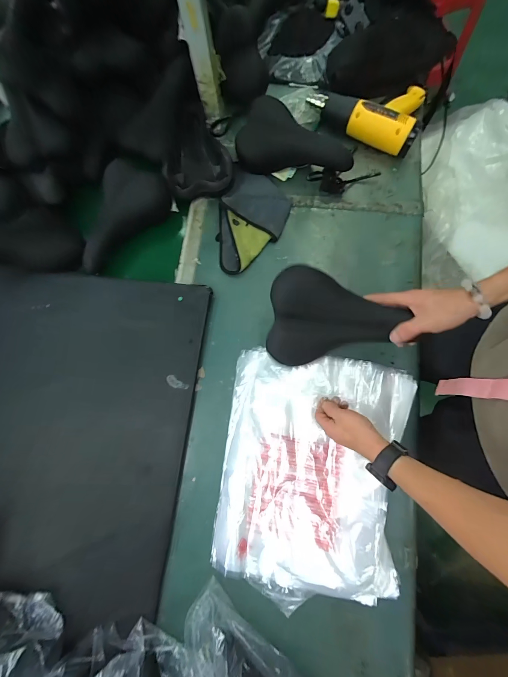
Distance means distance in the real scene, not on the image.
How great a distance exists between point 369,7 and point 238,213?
601mm

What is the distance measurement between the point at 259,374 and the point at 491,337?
39.2cm

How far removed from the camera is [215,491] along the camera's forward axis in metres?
0.577

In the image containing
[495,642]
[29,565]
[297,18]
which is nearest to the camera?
[29,565]

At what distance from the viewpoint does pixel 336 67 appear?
697 mm

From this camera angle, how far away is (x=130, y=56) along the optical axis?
639mm

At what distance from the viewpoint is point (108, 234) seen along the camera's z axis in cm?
67.7

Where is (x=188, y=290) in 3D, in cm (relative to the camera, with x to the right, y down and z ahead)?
(-14.2, -10.3, 62.5)

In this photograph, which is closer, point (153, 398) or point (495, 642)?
point (153, 398)

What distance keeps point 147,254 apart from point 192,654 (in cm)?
81.0

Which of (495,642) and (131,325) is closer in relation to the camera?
(131,325)

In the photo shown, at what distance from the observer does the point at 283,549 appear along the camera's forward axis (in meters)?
0.518

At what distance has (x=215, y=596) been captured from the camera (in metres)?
0.499

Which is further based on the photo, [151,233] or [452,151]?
[452,151]

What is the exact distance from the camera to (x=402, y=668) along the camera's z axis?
0.501 meters

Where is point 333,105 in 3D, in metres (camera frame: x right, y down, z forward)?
(0.187, -0.546, 0.677)

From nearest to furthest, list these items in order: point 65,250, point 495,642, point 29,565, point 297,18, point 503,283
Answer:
point 503,283 → point 29,565 → point 65,250 → point 297,18 → point 495,642

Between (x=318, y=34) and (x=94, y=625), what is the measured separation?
1405 mm

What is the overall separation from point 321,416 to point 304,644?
0.405 meters

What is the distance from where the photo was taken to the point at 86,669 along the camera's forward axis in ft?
1.609

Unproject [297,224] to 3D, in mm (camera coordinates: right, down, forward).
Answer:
(100, -261, 661)

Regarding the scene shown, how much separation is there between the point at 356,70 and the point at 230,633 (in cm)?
120.7

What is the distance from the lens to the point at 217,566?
1.712 ft
